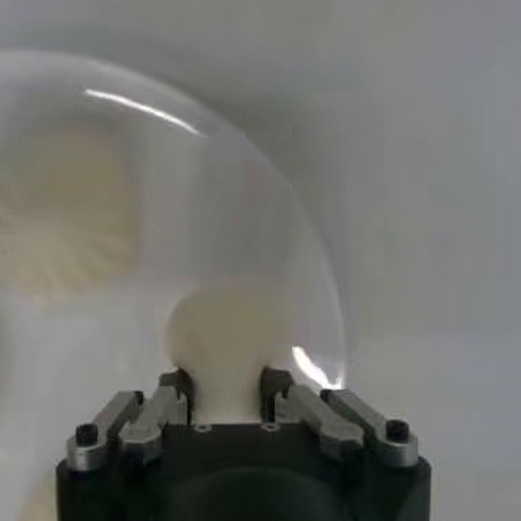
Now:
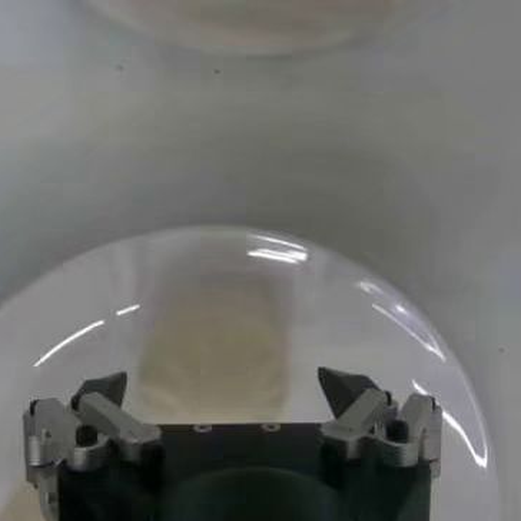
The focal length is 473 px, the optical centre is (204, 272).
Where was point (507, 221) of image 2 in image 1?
[364, 95]
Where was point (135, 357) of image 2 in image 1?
out of view
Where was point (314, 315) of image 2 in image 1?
[169, 160]
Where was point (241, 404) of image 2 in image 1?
[92, 251]
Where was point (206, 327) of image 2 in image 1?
[56, 164]
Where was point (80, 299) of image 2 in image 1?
out of view
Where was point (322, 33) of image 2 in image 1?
out of view
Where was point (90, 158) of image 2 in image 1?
out of view
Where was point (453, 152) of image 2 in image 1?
[314, 24]
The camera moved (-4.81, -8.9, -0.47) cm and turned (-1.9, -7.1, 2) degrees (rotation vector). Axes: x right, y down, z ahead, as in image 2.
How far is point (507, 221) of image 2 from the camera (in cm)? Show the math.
In image 1: (364, 95)
Lens distortion: small
Without the rotation = (364, 95) rotated by (1.9, 7.1, -2) degrees = (428, 60)
Shift in y = 60 - 221 = -161 px
Pixels from centre = 60 - 272 = -212 px
Depth = (focal length * move down - pixels from centre * move ahead) / shift = (473 * (-8.9) - (-212) * (-0.47)) / (-161) = (-4209.7 - 99.64) / (-161) = -4309.34 / (-161) = 26.8 cm
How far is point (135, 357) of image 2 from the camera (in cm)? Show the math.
In image 1: out of view, so can't triangulate
Estimated depth: about 24.8 cm
